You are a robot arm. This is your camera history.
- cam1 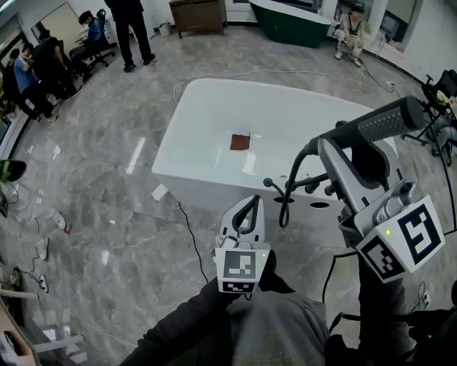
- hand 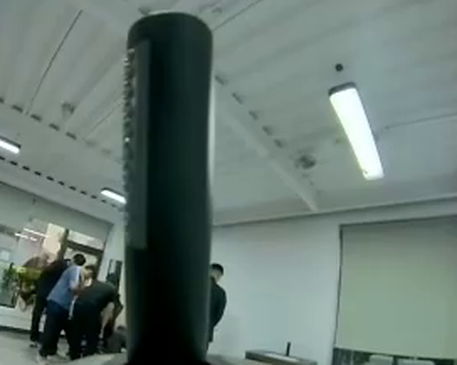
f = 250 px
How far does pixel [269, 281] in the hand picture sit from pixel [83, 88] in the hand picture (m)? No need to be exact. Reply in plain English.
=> The Euclidean distance from pixel [83, 88] in the hand picture to pixel [269, 281] in the hand picture measures 3.4 m.
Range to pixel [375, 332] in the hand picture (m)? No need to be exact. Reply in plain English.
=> The distance from the camera to pixel [375, 332] in the hand picture is 2.6 m.
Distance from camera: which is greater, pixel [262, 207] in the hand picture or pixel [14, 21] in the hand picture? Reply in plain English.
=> Given pixel [262, 207] in the hand picture and pixel [14, 21] in the hand picture, the farther one from the lens is pixel [262, 207] in the hand picture.
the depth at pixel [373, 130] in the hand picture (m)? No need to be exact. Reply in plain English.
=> The scene depth at pixel [373, 130] in the hand picture is 2.3 m.
